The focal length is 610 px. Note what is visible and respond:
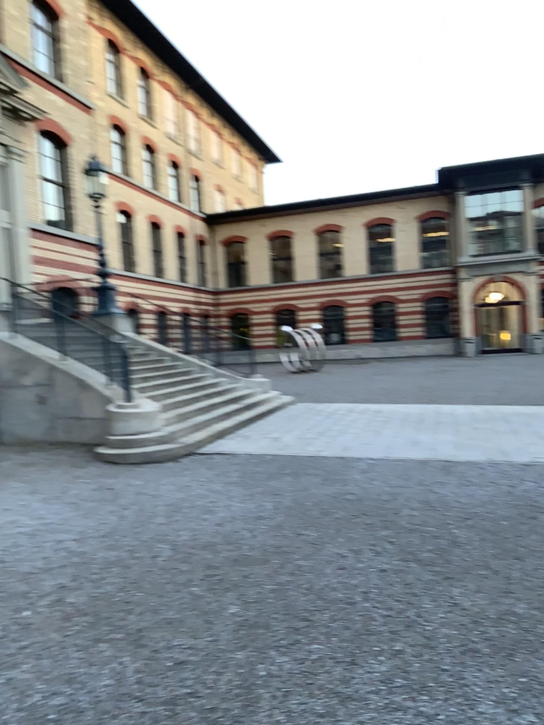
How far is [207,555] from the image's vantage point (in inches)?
174

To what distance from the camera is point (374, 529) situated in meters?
4.88

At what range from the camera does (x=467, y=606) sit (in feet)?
11.4

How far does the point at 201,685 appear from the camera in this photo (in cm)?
279

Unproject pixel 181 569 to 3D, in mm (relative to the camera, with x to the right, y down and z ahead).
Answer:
(-616, 1478, 4164)

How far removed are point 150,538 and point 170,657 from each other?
6.10ft

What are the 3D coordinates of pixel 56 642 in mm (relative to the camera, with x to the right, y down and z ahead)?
(-1126, 1517, 3182)

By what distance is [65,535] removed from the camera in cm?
494

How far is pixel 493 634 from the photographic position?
3.15 metres

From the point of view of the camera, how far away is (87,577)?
407cm

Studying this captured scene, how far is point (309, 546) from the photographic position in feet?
14.9

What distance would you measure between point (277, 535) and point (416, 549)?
1.09 metres

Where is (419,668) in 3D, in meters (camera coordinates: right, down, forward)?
(0.70, 1.47, 2.83)

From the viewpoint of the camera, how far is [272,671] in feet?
9.44
